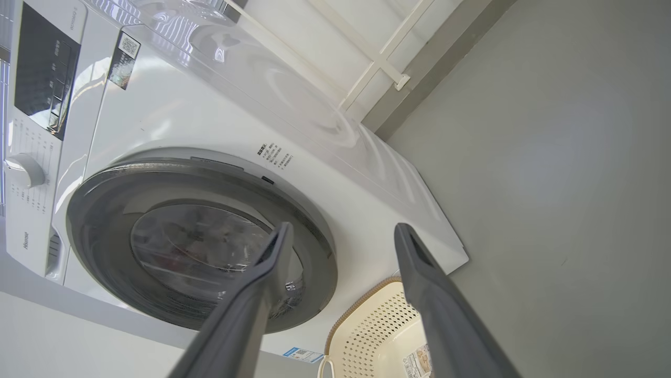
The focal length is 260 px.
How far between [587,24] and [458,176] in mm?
484

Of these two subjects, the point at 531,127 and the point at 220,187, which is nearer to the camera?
the point at 220,187

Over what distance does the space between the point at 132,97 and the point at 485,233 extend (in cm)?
68.3

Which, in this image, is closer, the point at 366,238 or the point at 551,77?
the point at 366,238

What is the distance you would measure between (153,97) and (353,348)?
0.641m

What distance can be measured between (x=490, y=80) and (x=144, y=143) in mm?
956

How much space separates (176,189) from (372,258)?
0.367 m

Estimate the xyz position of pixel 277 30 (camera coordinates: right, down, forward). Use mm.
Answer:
(-255, -793, 1136)

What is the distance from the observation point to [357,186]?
16.62 inches

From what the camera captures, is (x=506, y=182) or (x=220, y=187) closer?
(x=220, y=187)

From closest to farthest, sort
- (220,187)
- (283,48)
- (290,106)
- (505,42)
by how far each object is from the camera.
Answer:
(220,187), (290,106), (505,42), (283,48)

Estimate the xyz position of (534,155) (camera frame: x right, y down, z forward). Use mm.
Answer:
(451, -121, 568)

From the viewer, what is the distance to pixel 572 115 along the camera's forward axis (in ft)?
1.761

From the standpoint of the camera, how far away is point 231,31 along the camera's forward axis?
1.728ft

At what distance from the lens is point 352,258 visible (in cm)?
52.1

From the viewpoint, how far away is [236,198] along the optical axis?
0.380 m

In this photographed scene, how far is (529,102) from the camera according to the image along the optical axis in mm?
650

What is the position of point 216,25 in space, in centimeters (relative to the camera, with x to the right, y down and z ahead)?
(-22.8, -35.4, 48.9)

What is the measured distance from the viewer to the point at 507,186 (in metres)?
0.588

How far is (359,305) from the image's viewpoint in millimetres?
596

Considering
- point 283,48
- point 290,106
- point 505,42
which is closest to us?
point 290,106

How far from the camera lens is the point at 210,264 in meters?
0.622

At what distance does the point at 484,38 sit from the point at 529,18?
0.168 metres
